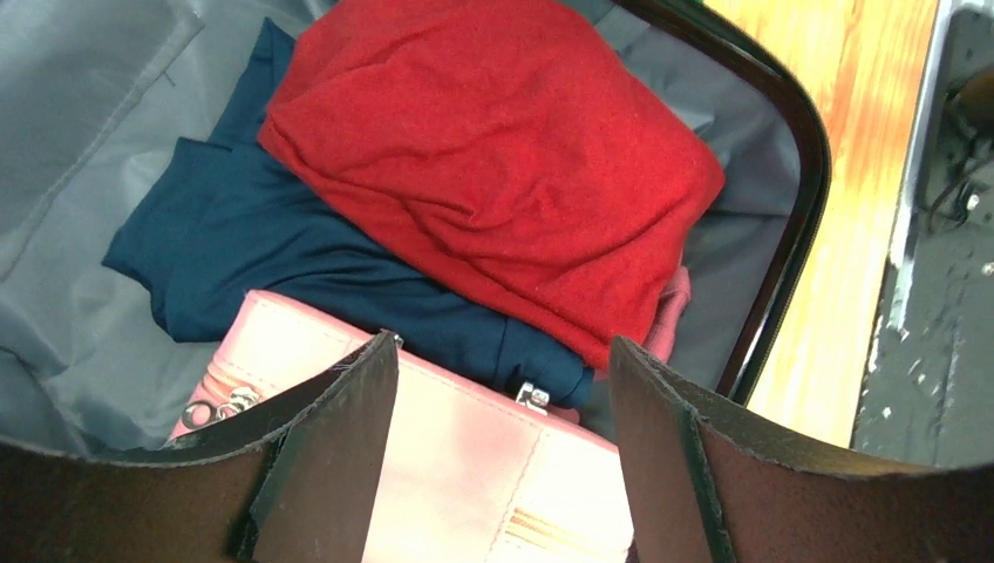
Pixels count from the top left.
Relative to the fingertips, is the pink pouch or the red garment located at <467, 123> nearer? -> the pink pouch
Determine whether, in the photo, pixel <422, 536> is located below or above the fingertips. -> below
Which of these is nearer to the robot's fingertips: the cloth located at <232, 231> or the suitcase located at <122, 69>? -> the cloth
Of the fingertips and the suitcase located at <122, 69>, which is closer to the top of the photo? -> the suitcase located at <122, 69>
